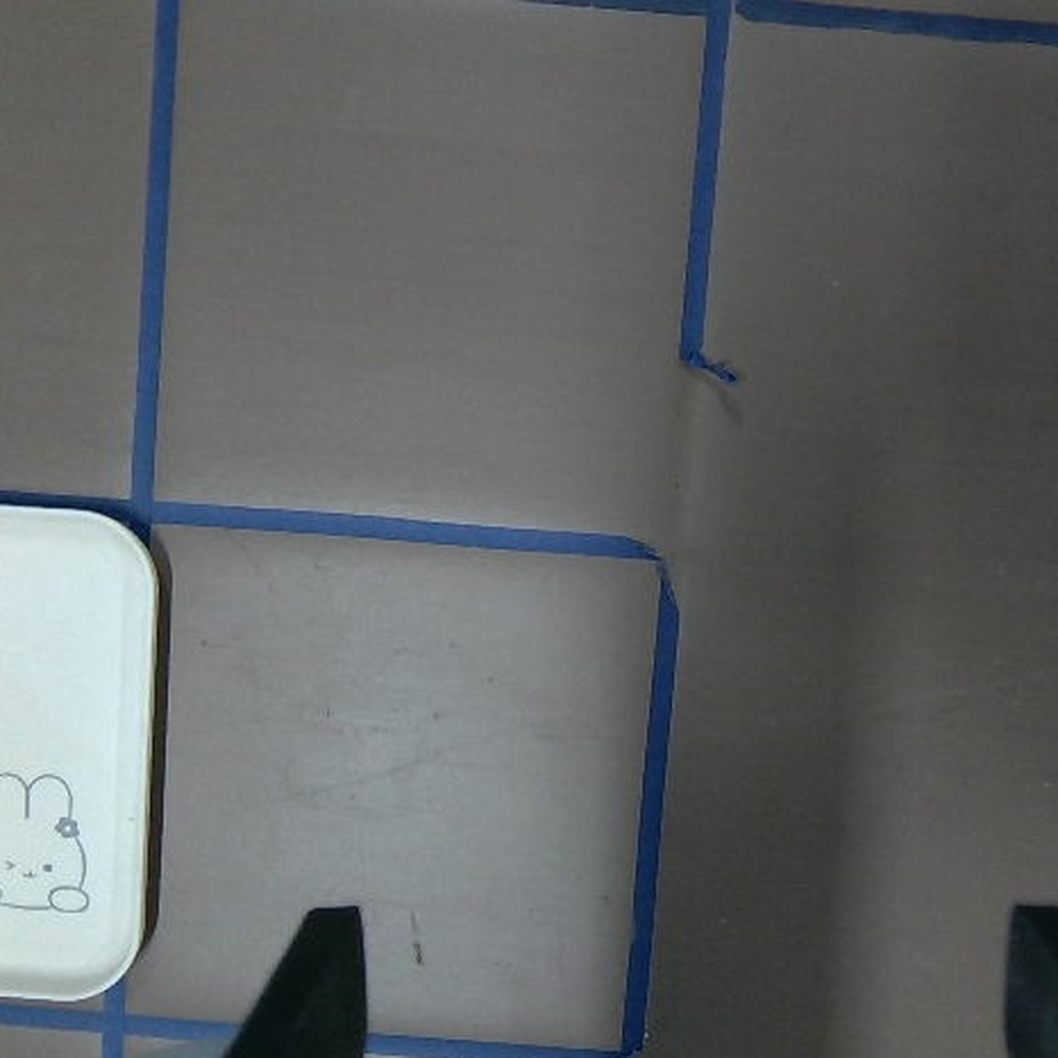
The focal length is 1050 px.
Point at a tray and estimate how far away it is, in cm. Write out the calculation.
Pixel: (14, 607)
Edges: (19, 509), (19, 995)
Size in pixels = 995 - 509 = 486 px
Physical size ~ 22.5 cm
Distance = focal length * physical size / size in pixels = 1050 * 22.5 / 486 = 48.6 cm
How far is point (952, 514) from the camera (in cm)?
47.5
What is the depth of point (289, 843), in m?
0.483
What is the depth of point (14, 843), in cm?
48.0
